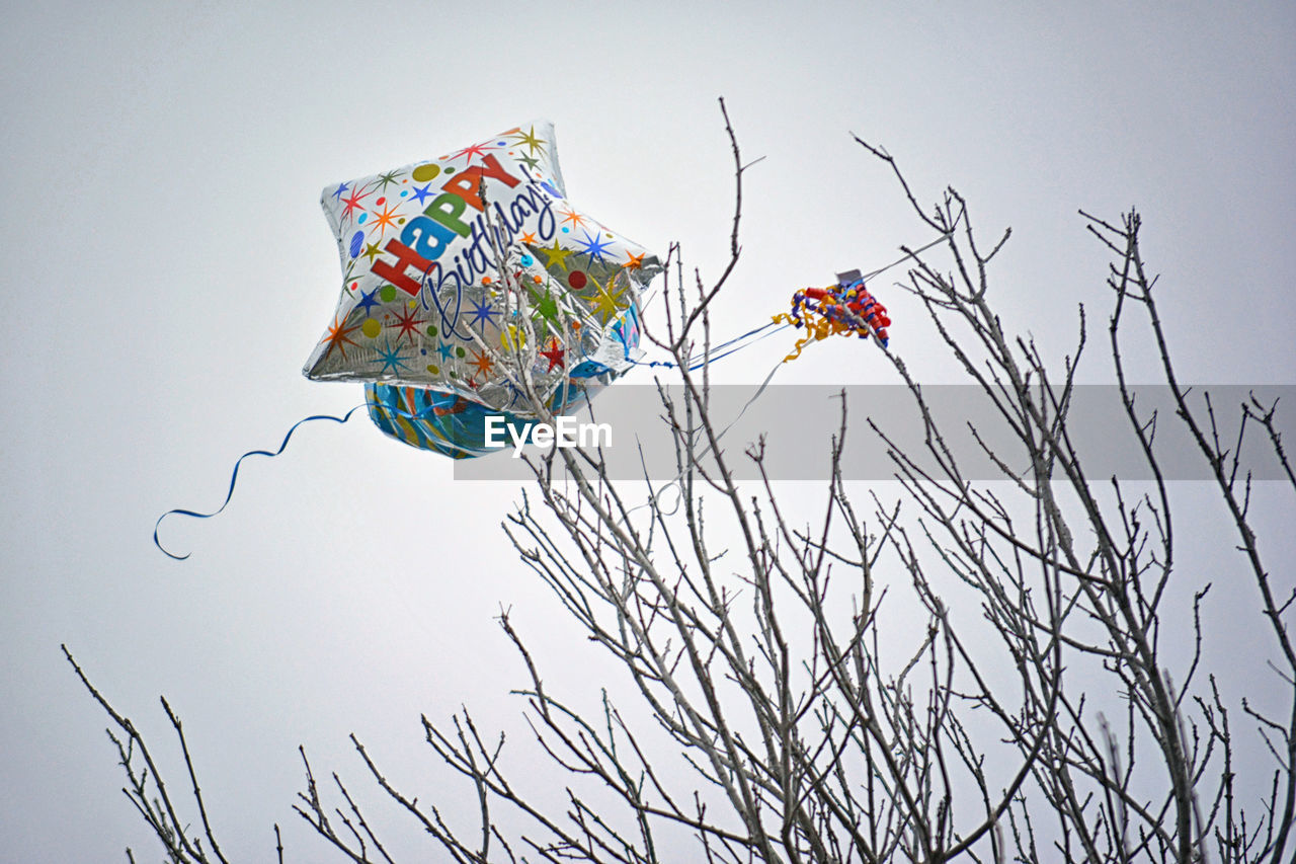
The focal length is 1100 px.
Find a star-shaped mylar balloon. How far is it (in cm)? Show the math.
Location: (480, 277)
Endpoints: (342, 273), (658, 271)
Size in pixels = sqrt((658 - 342)^2 + (273 - 271)^2) = 316 px
Physical size: about 40.8 cm
Distance = focal length * physical size / size in pixels = 1100 * 40.8 / 316 = 142.0 cm
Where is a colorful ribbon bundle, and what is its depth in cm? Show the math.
Location: (836, 313)
Endpoints: (774, 319), (885, 308)
Size in pixels = sqrt((885 - 774)^2 + (319 - 308)^2) = 112 px
Physical size: about 13.8 cm
Distance = focal length * physical size / size in pixels = 1100 * 13.8 / 112 = 135.5 cm
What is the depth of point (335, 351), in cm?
141.7
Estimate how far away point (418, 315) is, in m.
1.412
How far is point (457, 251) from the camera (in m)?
1.407
